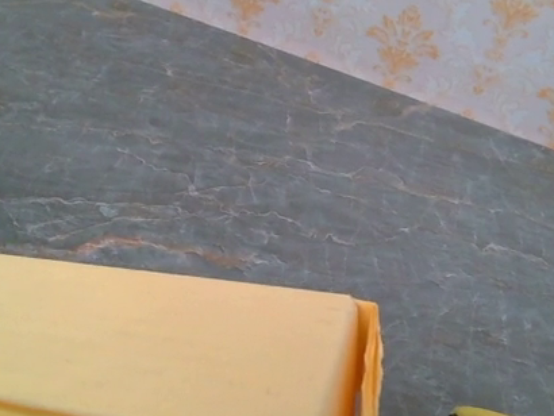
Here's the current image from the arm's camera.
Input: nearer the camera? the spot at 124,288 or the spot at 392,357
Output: The spot at 124,288.
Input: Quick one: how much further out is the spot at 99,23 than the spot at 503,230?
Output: 13.6cm.
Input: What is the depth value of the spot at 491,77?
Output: 40.8cm.
